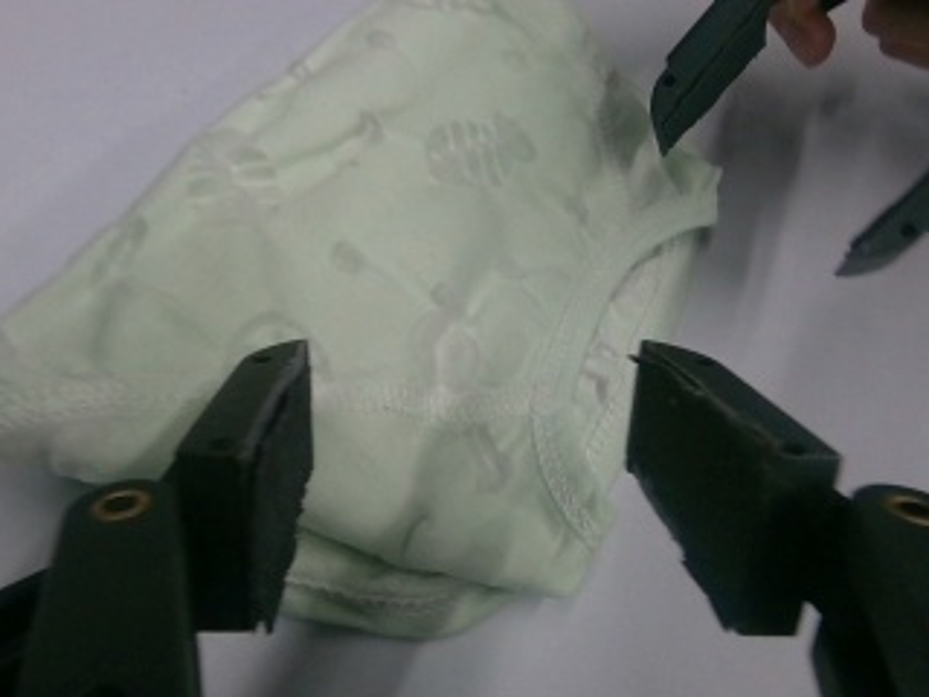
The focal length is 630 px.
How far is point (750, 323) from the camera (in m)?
0.18
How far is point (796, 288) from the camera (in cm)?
19.8
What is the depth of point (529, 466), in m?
0.14
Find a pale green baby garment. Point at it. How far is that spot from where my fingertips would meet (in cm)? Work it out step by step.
Where the fingertips would meet: at (472, 390), depth ~ 11.4 cm
Pale green baby garment: at (399, 143), depth ~ 15.9 cm
Ahead = object depth - fingertip depth = 15.9 - 11.4 = 4.5 cm
Right of the fingertips ~ -1.4 cm
Down from the fingertips ~ -5.9 cm
Total distance = sqrt(ahead**2 + right**2 + down**2) = sqrt(4.5**2 + (-1.4)**2 + (-5.9)**2) = 7.6 cm
